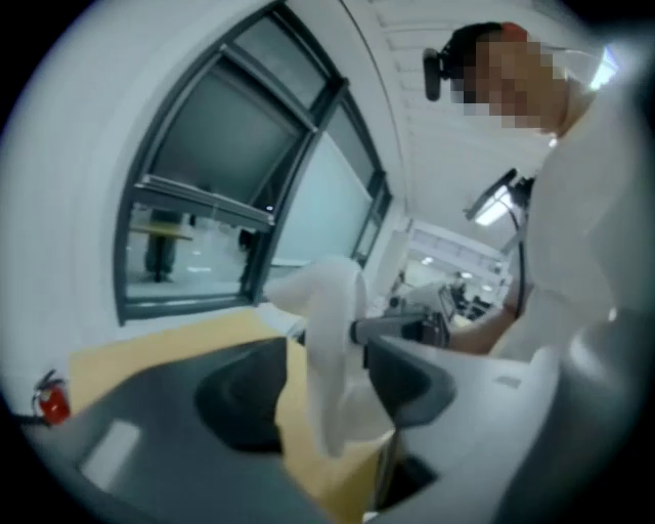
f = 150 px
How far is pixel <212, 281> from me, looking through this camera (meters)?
approximately 0.99 m
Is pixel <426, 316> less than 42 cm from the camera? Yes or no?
yes
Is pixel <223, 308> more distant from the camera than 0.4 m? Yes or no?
yes
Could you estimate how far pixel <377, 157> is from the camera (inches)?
approximately 79 in
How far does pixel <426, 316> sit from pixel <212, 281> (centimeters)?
approximately 129 cm
